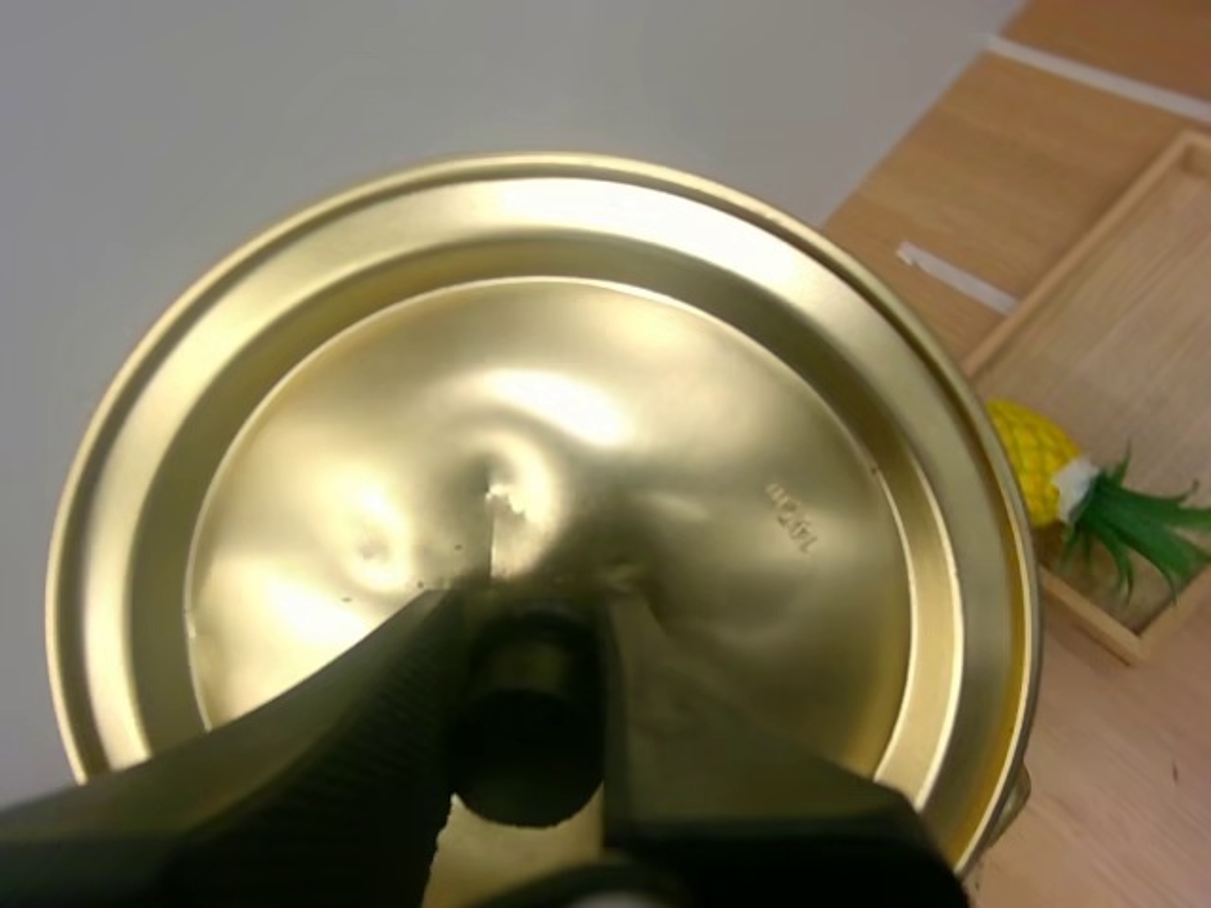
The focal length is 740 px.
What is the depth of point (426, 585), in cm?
13.4
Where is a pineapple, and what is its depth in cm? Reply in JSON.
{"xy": [1066, 490], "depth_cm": 34.2}
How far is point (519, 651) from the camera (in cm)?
11.5
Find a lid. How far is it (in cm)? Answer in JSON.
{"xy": [553, 367], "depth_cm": 13.4}
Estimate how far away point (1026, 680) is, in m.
0.125
